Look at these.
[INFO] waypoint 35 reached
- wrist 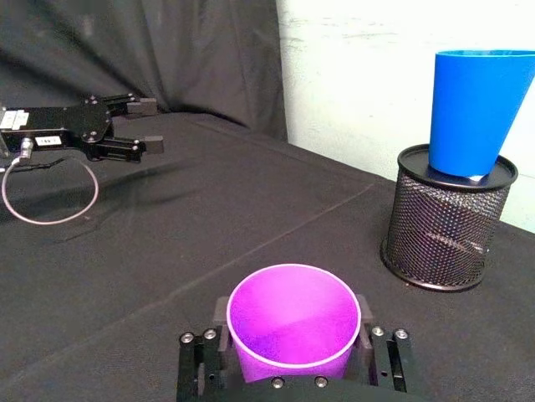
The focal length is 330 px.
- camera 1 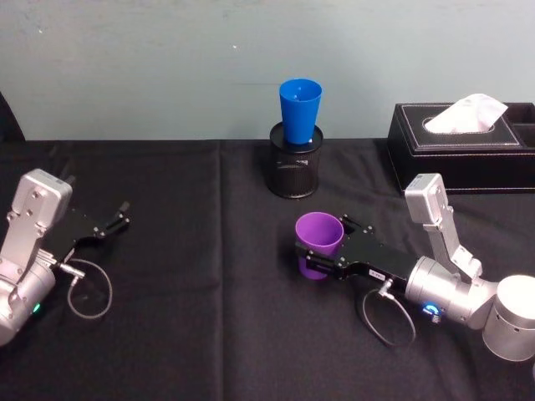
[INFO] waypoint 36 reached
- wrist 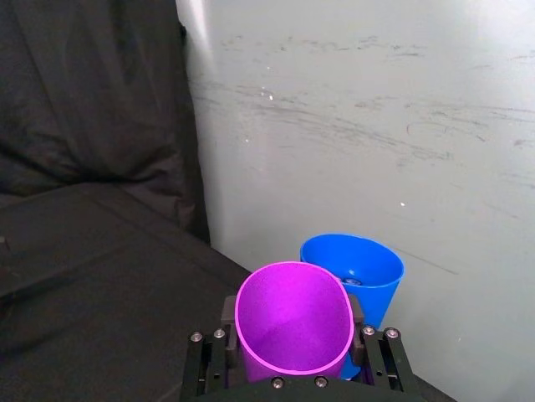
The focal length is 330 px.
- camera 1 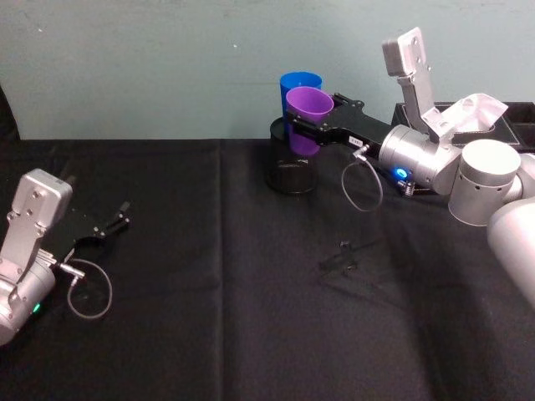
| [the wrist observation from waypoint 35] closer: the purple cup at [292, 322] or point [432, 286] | purple cup at [292, 322] |
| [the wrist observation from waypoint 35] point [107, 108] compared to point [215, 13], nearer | point [107, 108] |
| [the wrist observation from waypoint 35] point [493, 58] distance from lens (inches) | 7.6 |
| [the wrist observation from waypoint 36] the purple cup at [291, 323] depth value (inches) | 6.8 |
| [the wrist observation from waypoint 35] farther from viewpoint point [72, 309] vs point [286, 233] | point [286, 233] |
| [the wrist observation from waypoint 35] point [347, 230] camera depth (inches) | 13.9 |
